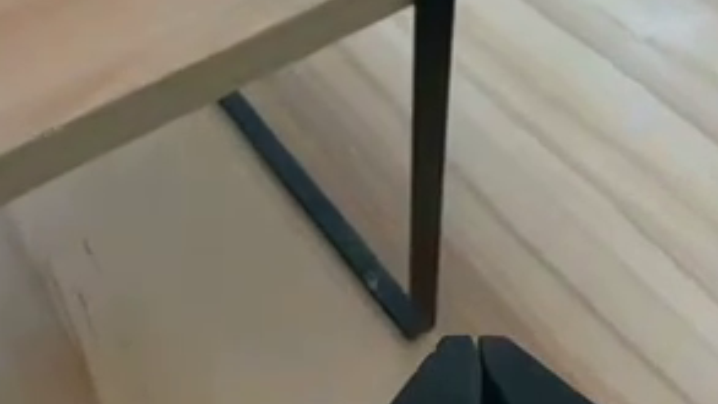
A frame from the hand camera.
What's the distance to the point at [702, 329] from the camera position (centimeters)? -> Close to 27.3cm.
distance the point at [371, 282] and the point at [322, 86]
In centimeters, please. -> Straight line: 11.9cm.
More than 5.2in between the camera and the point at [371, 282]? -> yes
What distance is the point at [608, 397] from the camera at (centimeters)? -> 26.1cm or so.
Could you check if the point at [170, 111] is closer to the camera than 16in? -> yes
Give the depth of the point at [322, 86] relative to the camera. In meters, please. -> About 0.383m from the camera.
